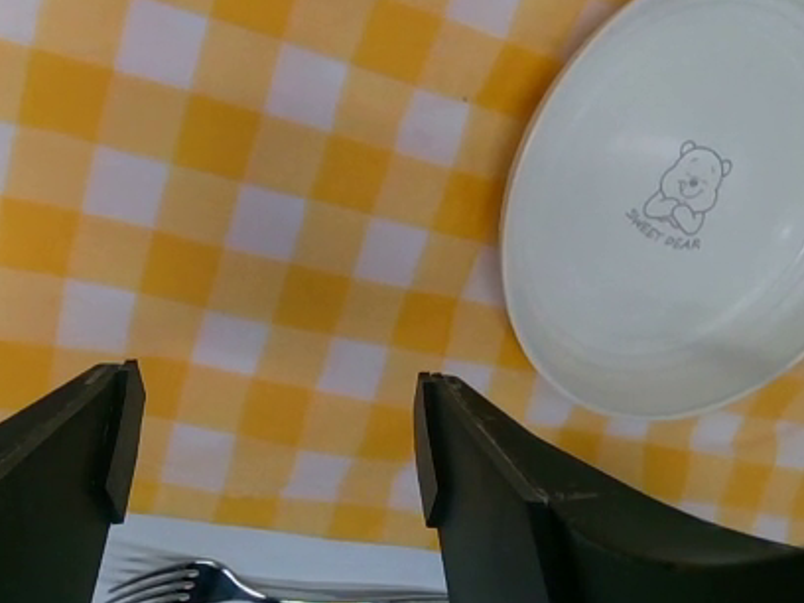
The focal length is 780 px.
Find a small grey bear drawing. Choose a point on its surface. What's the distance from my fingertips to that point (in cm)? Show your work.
Where the fingertips would meet: pixel (271, 387), depth: about 14.9 cm
Small grey bear drawing: pixel (686, 194), depth: about 32.9 cm
Forward = object depth - fingertip depth = 32.9 - 14.9 = 18.0 cm
Right of the fingertips: about 17.0 cm
Down from the fingertips: about -6.2 cm
Total distance = sqrt(forward^2 + right^2 + down^2) = sqrt(18.0^2 + 17.0^2 + (-6.2)^2) = 25.5 cm
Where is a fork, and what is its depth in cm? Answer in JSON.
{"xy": [200, 580], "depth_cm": 35.2}
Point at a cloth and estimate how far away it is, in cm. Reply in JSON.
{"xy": [205, 77], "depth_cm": 26.2}
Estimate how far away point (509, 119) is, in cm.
29.6
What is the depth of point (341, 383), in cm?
31.9
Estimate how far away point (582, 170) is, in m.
0.311
